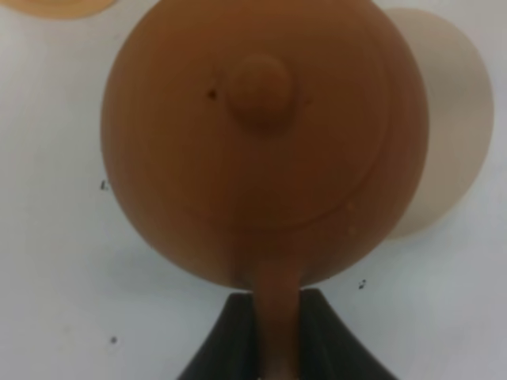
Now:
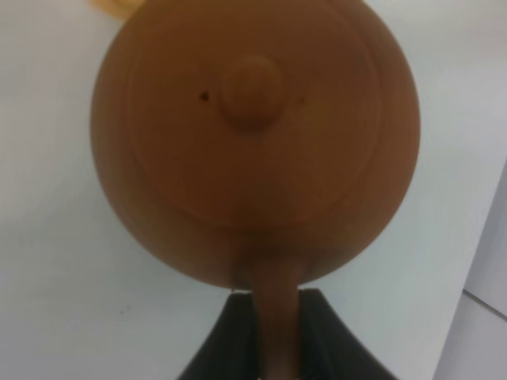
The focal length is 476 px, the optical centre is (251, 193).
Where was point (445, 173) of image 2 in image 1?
out of view
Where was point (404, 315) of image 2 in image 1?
out of view
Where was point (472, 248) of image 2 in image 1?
out of view
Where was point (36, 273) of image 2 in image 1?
[170, 266]
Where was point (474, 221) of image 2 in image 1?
out of view
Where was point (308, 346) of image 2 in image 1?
on the gripper
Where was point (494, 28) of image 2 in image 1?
out of view
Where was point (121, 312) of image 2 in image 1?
hidden
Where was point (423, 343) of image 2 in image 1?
out of view
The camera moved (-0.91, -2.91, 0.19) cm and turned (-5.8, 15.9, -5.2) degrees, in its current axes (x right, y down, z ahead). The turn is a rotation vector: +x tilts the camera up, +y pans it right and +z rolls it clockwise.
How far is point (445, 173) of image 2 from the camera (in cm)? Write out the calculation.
Match in image 1: out of view, so can't triangulate
Depth by eye ~ 32.7 cm
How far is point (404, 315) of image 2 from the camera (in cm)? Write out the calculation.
Match in image 1: out of view, so can't triangulate
Depth by eye ~ 36.8 cm
